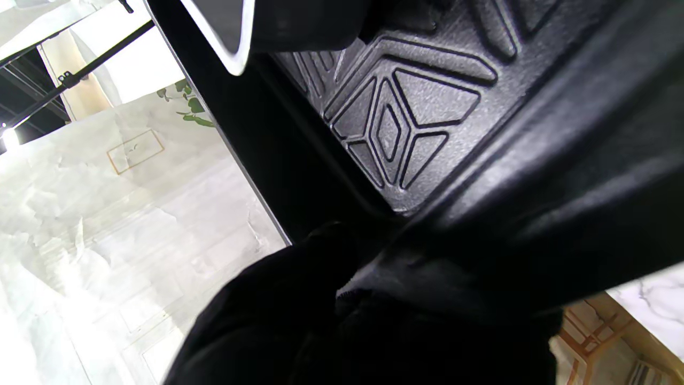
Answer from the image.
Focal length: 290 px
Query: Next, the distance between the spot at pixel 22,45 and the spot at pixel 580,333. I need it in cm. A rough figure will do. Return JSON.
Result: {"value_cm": 191}
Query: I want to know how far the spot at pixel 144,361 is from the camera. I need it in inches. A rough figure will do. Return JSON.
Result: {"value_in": 23}
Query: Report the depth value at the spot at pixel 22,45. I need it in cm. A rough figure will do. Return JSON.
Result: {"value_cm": 102}
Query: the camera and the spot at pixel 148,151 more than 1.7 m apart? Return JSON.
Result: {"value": false}
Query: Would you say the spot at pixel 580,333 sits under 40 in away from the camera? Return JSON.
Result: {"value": true}
